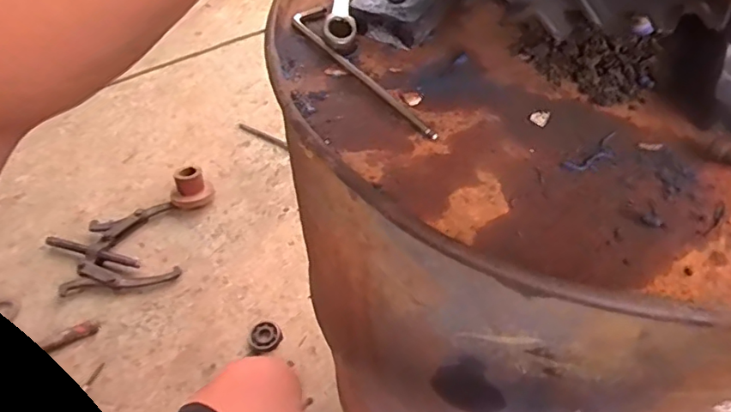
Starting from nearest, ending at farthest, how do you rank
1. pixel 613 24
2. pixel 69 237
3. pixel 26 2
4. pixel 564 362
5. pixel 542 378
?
pixel 26 2, pixel 613 24, pixel 564 362, pixel 542 378, pixel 69 237

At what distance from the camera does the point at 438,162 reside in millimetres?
342

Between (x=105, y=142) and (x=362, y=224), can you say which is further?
(x=105, y=142)

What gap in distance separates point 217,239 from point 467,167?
1250mm

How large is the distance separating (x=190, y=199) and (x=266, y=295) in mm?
396

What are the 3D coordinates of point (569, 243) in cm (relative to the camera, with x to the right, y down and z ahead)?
(11.4, 2.1, 29.5)

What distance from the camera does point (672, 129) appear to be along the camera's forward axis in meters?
0.354

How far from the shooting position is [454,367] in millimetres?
388

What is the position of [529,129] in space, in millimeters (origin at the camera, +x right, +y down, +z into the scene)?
(113, -53, 363)

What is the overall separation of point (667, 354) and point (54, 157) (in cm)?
205.1

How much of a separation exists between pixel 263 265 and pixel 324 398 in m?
0.403

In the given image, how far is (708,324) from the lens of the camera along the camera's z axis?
240 mm

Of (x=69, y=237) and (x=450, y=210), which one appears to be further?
(x=69, y=237)

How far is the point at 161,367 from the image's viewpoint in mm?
1245

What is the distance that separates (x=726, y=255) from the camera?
0.283 m

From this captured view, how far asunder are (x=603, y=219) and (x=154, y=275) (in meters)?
1.317

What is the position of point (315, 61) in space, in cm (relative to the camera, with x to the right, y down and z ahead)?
(-4.0, -11.6, 42.6)

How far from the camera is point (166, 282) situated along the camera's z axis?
4.563 ft

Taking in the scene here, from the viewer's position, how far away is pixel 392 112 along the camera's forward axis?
1.250 ft

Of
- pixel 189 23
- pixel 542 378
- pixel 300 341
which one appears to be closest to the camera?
pixel 542 378

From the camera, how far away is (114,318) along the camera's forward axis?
4.405 feet

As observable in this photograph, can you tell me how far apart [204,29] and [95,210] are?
1.059 metres

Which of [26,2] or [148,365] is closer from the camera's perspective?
[26,2]
